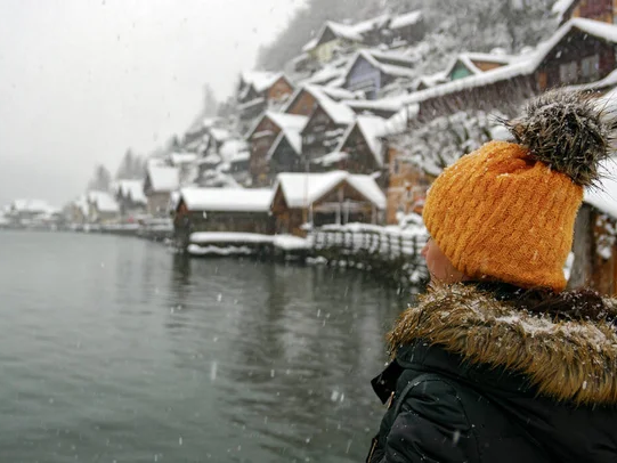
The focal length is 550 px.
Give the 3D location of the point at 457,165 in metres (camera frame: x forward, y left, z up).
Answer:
(1.65, -0.45, 0.20)

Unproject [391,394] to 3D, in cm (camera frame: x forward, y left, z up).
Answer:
(167, -25, -49)

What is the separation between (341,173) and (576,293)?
32.3 meters

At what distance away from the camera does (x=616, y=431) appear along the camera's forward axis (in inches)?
52.3

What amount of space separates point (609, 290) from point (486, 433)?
24.8 ft

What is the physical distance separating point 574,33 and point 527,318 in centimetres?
2294

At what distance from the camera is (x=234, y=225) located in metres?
35.3

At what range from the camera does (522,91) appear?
23.7 metres

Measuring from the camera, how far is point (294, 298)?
16278 millimetres

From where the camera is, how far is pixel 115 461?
521cm

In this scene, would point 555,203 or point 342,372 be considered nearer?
point 555,203

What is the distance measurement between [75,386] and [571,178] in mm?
7292

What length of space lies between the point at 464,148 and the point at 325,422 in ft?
58.1

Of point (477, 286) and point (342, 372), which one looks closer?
point (477, 286)

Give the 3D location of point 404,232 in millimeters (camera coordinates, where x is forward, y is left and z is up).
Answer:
(21983, -3804, -22)

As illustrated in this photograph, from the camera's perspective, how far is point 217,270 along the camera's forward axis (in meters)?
24.7

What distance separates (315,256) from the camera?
3068 centimetres

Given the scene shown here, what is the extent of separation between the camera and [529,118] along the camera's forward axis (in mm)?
1574

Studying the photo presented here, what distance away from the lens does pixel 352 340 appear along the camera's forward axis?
34.7 ft

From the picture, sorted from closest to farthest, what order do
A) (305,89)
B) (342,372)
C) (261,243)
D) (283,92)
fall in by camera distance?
(342,372) → (261,243) → (305,89) → (283,92)

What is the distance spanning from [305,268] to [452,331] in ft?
85.0

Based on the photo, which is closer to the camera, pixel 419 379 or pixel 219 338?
pixel 419 379

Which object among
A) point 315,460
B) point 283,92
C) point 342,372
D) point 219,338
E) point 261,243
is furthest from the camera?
point 283,92
